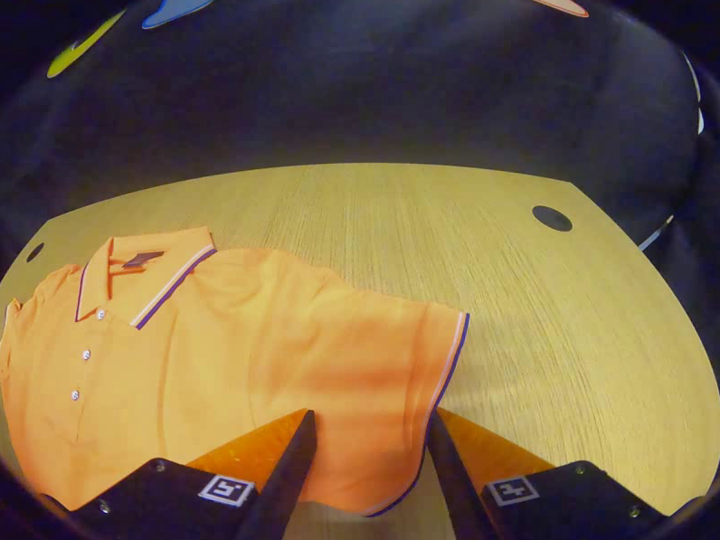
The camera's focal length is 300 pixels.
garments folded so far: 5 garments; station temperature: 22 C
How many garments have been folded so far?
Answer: 5 garments
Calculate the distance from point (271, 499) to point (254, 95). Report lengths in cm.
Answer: about 45.6 cm
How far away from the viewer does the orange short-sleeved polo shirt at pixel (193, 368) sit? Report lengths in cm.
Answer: about 15.7 cm
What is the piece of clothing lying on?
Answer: a light wooden table
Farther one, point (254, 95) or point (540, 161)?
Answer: point (540, 161)
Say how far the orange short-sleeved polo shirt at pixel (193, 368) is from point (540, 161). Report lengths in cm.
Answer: about 53.1 cm
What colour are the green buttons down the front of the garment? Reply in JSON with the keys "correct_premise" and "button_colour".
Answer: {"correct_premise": false, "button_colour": "white"}
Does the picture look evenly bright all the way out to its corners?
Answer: no, the corners are dark
